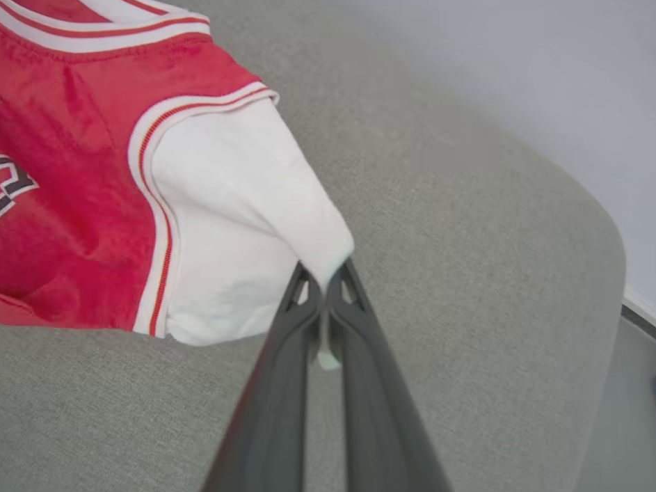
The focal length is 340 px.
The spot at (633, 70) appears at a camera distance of 36 cm.
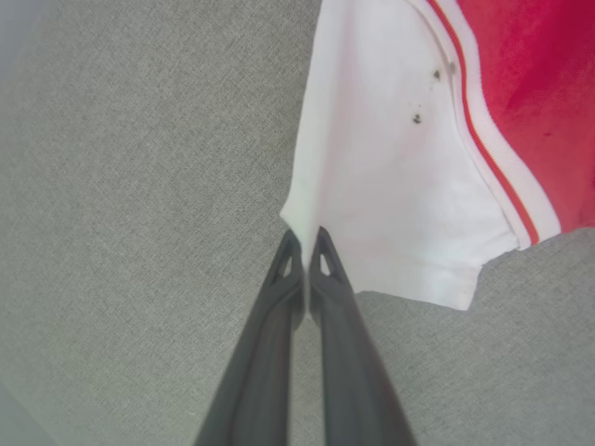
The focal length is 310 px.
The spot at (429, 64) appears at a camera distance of 13 cm.
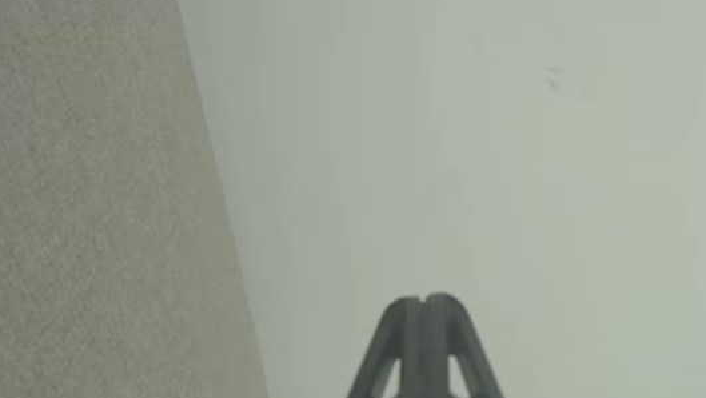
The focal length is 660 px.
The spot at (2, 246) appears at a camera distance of 22 cm.
